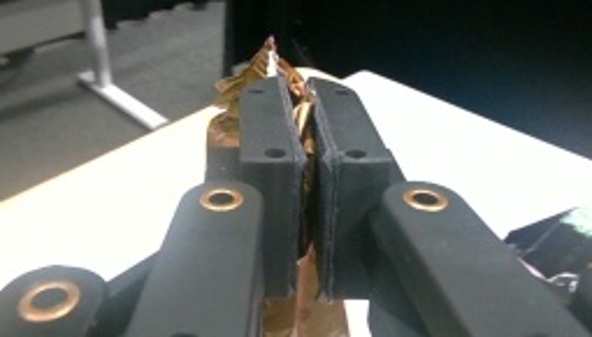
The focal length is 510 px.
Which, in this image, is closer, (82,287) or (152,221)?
(82,287)

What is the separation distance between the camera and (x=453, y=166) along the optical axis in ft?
1.463

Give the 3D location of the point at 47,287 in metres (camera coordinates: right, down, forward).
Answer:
(-0.030, 0.014, 0.059)

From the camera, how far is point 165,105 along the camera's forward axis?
1.782 meters

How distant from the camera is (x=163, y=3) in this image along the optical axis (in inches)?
91.90

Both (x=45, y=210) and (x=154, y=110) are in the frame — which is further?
(x=154, y=110)

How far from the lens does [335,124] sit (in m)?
0.095

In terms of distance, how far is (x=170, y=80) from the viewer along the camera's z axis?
1.939 meters

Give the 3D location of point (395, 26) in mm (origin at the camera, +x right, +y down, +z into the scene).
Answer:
(217, -312, 1105)

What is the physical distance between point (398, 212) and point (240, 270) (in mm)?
26

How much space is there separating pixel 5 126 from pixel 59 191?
4.800 ft

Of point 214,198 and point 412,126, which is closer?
point 214,198

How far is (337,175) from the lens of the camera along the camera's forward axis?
83mm

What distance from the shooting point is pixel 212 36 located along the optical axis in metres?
2.327

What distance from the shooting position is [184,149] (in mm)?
459

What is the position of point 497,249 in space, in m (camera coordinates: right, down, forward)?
(0.026, 0.010, 0.067)

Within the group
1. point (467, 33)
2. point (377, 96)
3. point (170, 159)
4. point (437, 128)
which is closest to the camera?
point (170, 159)

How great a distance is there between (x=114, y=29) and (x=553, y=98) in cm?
196.9

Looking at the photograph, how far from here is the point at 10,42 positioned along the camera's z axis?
156.2cm

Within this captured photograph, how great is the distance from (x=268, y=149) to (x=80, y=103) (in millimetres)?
1875

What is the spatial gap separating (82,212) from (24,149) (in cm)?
134.7

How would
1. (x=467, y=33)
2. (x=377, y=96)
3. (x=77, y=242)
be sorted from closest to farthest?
1. (x=77, y=242)
2. (x=377, y=96)
3. (x=467, y=33)

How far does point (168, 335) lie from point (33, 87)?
2.072 metres
